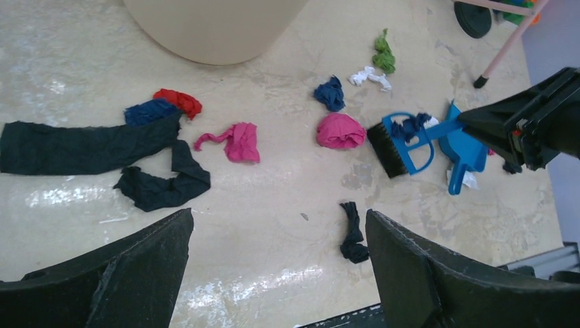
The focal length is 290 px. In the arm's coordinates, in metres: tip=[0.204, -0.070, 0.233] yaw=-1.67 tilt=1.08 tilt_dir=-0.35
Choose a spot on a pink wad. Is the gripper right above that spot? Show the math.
Pink wad: at (341, 133)
Where the gripper would land: (206, 219)
Offset right in the image ≈ 0.171 m
Offset up in the image ≈ 0.119 m
Image right, in the arm's axes = (cos(yaw), sin(yaw)) = (cos(-1.67), sin(-1.67)) = (-0.099, -0.995)
Image up, in the arm's axes = (-sin(yaw), cos(yaw)) = (0.995, -0.099)
Move = offset right × image right + offset up × image up = 0.171 × (-0.099, -0.995) + 0.119 × (0.995, -0.099) = (0.101, -0.182) m
Target = tip + move = (0.204, -0.070) + (0.101, -0.182) = (0.305, -0.252) m
Length of the move = √(0.101² + (-0.182)²) = 0.208 m
Lined up (within 0.02 m)? 0.208 ≥ 0.02, so no
